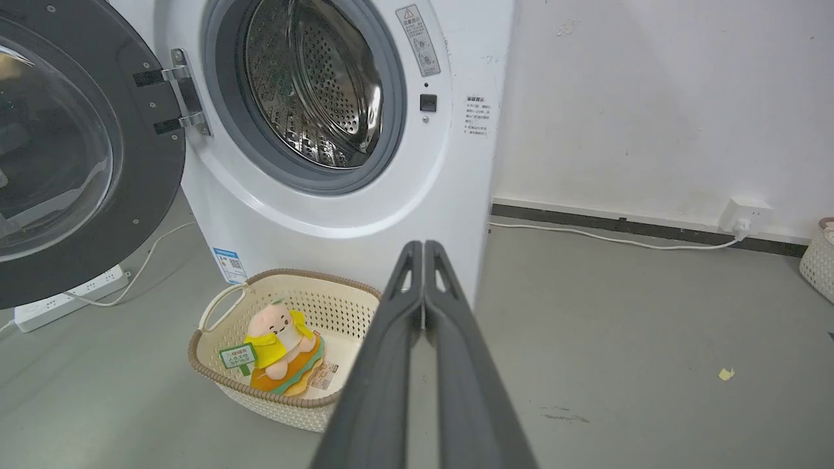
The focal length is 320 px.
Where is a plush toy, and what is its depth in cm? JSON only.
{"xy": [288, 346], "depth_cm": 54.8}
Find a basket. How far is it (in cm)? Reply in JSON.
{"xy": [337, 301], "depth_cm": 64.7}
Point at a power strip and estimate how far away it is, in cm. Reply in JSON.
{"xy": [105, 287], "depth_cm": 81.5}
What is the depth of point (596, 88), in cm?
79.7
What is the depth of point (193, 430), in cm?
53.9
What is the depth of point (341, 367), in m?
0.626
